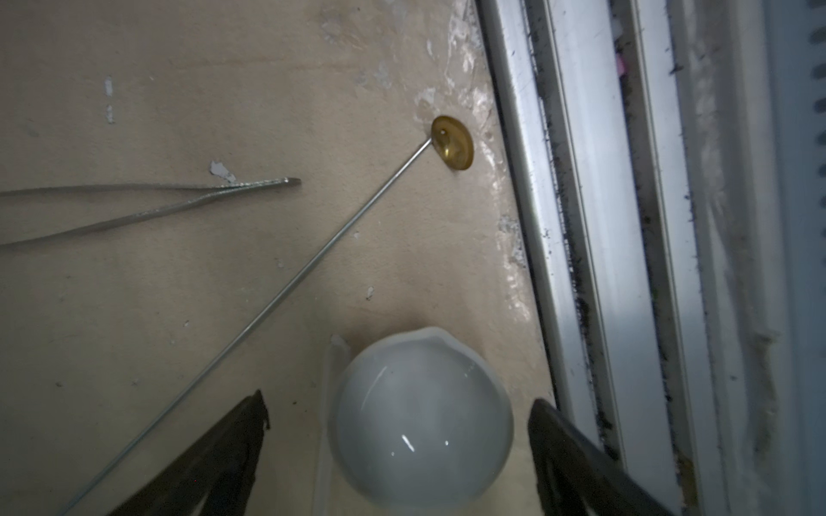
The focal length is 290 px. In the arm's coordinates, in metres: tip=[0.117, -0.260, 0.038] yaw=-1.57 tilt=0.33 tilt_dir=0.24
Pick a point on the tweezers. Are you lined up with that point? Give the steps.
Tweezers: at (216, 192)
Where the gripper would land: (400, 364)
Offset right in the image ≈ -0.073 m
Offset up in the image ≈ 0.069 m
Image right, in the arm's axes = (cos(yaw), sin(yaw)) = (cos(-1.57), sin(-1.57)) = (0.001, -1.000)
Image up, in the arm's axes = (-sin(yaw), cos(yaw)) = (1.000, 0.001)
Move = offset right × image right + offset up × image up = -0.073 × (0.001, -1.000) + 0.069 × (1.000, 0.001) = (0.069, 0.073) m
Goal = tip + move = (0.117, -0.260) + (0.069, 0.073) = (0.186, -0.187) m
Length of the move = √(0.069² + 0.073²) = 0.100 m
Lined up (within 0.02 m)? 0.100 ≥ 0.02, so no
